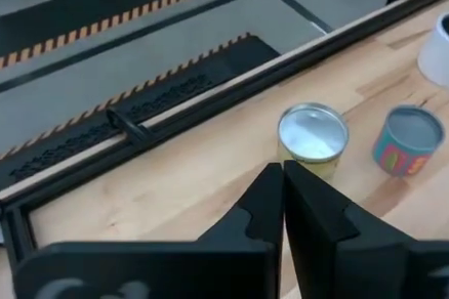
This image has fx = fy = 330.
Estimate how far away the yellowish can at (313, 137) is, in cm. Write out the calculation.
True span: about 6.5 cm
Edge pixels: (279, 123), (343, 150)
Span in pixels = sqrt((343 - 279)^2 + (150 - 123)^2) = 69 px
Depth = focal length * true span / span in pixels = 330 * 6.5 / 69 = 31.1 cm
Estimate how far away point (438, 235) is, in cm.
35.1
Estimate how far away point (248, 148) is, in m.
0.421
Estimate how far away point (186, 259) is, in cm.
3.5
